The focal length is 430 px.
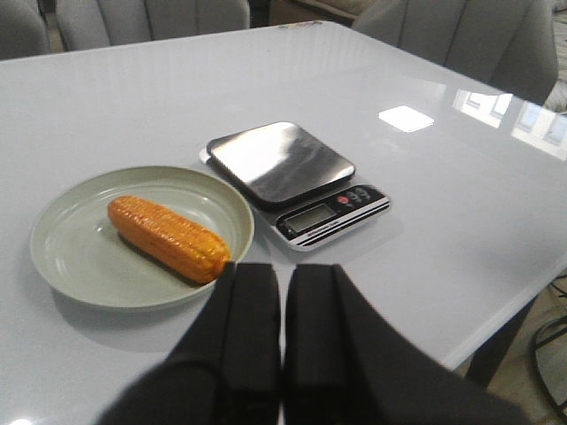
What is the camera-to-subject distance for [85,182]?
453 millimetres

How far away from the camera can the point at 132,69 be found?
77.3 centimetres

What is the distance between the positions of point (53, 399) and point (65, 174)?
28.1cm

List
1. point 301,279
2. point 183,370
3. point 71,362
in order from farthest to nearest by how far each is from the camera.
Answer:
point 71,362
point 301,279
point 183,370

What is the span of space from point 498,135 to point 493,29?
1.458 feet

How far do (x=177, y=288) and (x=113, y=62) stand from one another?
1.848 ft

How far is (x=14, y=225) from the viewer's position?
435mm

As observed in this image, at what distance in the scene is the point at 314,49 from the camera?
952 mm

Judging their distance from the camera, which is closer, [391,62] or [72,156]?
[72,156]

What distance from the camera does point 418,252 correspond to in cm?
45.9

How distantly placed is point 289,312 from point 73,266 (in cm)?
34.9

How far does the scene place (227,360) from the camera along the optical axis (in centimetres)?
7.6

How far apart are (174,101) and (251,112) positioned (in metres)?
0.124

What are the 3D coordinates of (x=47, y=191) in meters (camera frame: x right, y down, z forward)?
(-0.261, -0.001, 0.483)

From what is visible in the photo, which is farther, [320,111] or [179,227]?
[320,111]

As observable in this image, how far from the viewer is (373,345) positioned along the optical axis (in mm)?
74

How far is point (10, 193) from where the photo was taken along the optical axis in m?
0.476

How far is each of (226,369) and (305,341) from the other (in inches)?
0.65

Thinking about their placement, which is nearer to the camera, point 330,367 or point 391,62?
point 330,367

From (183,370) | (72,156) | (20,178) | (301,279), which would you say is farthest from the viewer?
(72,156)

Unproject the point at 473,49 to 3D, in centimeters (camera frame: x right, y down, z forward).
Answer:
(45.5, -34.5, 105.3)

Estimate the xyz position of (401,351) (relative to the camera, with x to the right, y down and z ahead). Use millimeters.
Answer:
(20, 26, 73)

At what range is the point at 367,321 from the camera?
0.268 feet
